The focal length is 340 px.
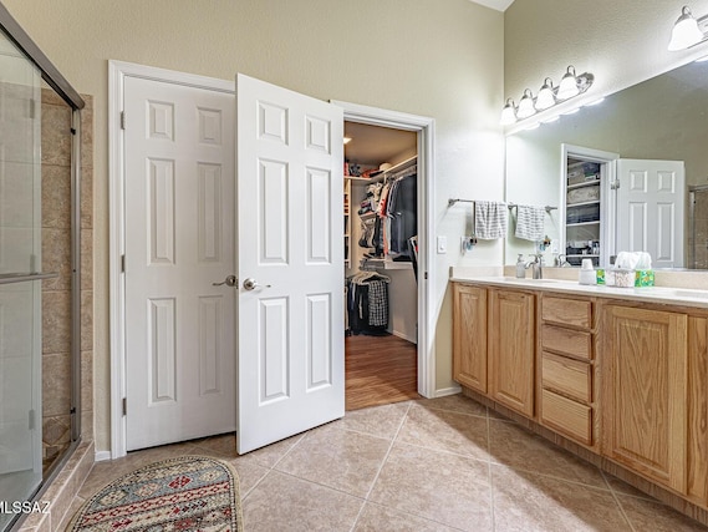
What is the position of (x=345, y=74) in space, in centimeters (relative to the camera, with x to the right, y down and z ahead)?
(-6, -126, 224)

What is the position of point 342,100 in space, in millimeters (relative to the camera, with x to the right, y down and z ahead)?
(-80, -1088, 2233)

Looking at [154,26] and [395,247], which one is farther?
[395,247]

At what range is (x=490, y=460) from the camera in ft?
5.80

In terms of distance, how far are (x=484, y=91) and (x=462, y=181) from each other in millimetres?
767

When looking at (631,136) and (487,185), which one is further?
(487,185)

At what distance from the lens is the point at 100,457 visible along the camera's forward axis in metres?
1.68

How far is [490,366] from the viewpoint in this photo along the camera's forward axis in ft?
7.49

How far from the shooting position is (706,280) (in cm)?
174

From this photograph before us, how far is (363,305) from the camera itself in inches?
179

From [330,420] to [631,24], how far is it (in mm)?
2915

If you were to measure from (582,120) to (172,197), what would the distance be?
264cm

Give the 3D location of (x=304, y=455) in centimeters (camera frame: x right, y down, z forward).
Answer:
(-27, 99, 177)

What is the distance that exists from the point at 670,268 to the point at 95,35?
322 cm

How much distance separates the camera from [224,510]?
136 cm

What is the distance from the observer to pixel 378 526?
1.30 meters

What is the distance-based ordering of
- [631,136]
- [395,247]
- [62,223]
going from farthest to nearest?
[395,247] > [631,136] > [62,223]

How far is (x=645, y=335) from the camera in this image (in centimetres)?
146

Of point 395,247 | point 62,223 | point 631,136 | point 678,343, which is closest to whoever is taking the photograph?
point 678,343

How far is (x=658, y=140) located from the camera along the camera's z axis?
1.95 m

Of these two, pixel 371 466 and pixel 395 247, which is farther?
pixel 395 247

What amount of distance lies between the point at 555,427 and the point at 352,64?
248 cm

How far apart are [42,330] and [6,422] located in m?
0.40
